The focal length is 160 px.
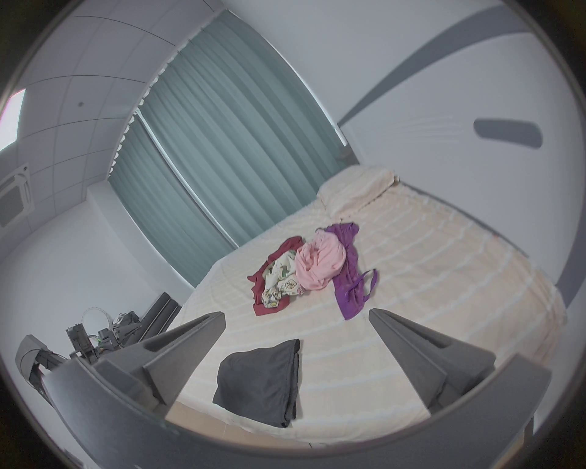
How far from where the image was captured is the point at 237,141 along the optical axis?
149.7 cm

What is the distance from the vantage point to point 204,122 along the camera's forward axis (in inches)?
54.88

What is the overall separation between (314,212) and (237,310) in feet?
2.642

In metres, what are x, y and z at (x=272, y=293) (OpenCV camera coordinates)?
(-0.073, 0.215, 0.554)

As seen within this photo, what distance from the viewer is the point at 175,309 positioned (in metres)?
2.160

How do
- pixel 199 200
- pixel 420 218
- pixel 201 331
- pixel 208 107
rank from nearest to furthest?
pixel 201 331 → pixel 420 218 → pixel 208 107 → pixel 199 200

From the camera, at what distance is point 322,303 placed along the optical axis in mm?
470

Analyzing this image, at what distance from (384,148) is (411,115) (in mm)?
316

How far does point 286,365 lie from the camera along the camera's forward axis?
0.328 meters

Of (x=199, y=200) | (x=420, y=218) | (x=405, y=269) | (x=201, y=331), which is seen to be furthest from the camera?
(x=199, y=200)

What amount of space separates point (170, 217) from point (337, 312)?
2570 millimetres

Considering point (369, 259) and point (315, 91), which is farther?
point (315, 91)

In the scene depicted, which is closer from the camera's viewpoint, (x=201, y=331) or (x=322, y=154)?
(x=201, y=331)

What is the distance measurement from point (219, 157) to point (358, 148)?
1.446 metres

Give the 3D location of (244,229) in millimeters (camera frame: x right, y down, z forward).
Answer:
(-624, -74, 2004)

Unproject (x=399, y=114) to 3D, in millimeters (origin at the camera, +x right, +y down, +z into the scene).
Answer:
(354, -395, 378)

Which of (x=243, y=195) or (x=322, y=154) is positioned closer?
(x=322, y=154)

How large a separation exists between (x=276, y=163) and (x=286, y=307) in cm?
146.8

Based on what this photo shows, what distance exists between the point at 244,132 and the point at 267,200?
0.793 metres

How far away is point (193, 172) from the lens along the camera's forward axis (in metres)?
1.677

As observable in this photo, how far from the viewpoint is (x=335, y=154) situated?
1512 mm

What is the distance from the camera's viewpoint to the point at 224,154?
5.131 feet

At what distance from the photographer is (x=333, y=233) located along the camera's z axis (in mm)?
662
